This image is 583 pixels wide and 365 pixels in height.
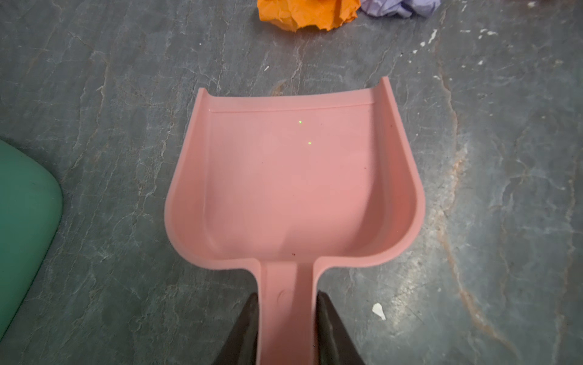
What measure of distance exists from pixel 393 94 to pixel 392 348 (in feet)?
0.540

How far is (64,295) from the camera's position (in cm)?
16.7

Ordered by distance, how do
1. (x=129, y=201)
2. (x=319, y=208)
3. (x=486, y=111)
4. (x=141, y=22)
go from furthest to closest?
(x=141, y=22) → (x=129, y=201) → (x=486, y=111) → (x=319, y=208)

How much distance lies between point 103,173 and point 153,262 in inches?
3.59

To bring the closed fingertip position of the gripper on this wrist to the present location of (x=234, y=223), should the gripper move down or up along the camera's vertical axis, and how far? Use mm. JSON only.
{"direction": "up", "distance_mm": 28}

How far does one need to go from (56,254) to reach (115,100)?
0.450 feet

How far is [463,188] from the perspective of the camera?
0.147m

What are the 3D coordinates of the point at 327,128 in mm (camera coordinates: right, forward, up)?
(28, 152, 40)

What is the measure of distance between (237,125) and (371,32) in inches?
5.49

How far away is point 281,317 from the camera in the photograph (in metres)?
0.077

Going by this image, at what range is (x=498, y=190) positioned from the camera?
14.4cm

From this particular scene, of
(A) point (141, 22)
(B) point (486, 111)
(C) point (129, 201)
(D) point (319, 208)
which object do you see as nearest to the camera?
(D) point (319, 208)

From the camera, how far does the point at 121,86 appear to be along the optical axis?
19.7 centimetres

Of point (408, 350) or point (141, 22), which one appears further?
point (141, 22)

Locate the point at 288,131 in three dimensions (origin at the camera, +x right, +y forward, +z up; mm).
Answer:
(-1, 152, 37)

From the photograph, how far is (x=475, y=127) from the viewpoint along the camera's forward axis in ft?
0.502

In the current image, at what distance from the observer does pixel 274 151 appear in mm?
147

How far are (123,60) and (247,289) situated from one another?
9.27 inches

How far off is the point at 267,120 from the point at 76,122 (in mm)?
192

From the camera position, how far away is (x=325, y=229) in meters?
0.128

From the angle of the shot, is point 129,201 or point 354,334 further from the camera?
point 129,201

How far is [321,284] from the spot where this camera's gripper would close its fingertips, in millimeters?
60

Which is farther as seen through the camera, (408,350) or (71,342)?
(71,342)

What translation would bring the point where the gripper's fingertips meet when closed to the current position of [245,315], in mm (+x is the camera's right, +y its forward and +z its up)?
(-15, -21, 8)

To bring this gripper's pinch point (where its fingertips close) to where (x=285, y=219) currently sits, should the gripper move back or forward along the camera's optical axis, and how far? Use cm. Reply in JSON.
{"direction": "forward", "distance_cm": 3.7}

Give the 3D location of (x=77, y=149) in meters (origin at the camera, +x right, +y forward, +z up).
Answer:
(-0.198, 0.190, 0.032)

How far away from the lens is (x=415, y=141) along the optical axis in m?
0.156
